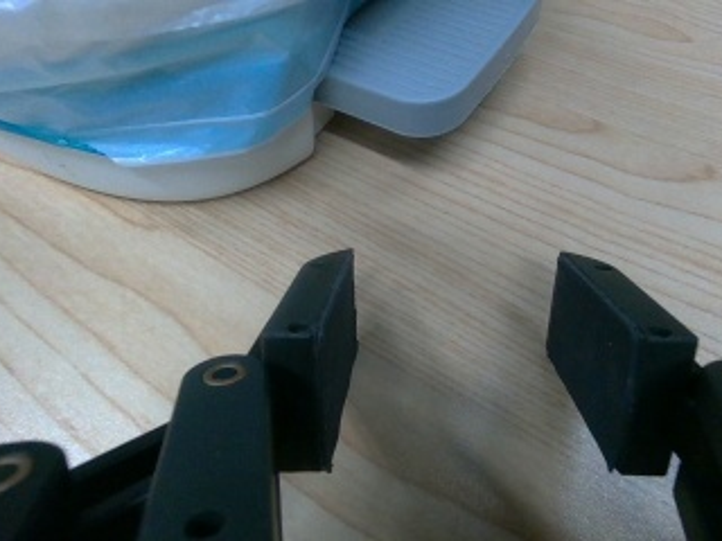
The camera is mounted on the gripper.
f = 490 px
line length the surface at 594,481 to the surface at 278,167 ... 10.3 centimeters
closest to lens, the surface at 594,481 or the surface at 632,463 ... the surface at 632,463
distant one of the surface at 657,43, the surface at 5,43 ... the surface at 657,43
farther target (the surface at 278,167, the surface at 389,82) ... the surface at 278,167
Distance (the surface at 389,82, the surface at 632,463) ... 8.8 centimeters
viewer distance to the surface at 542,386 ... 10.3 centimeters
